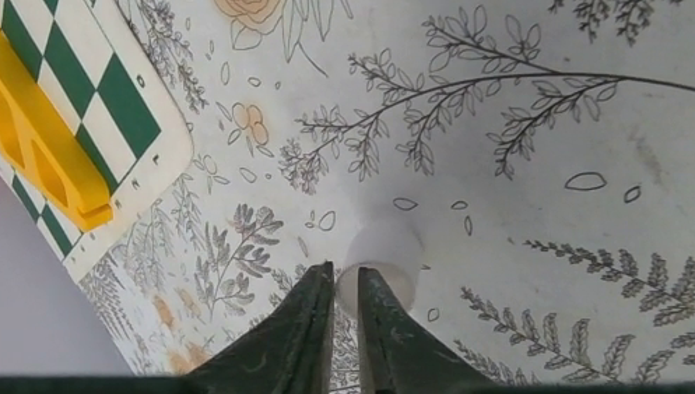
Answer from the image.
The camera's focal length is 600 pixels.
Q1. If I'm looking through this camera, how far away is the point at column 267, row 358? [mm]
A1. 86 mm

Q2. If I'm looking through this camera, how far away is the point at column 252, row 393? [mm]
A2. 71 mm

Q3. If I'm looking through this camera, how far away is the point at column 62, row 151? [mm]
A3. 309 mm

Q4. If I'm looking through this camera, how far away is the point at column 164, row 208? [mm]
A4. 277 mm

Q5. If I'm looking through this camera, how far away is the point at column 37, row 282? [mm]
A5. 537 mm

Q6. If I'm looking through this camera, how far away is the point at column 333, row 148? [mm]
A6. 171 mm

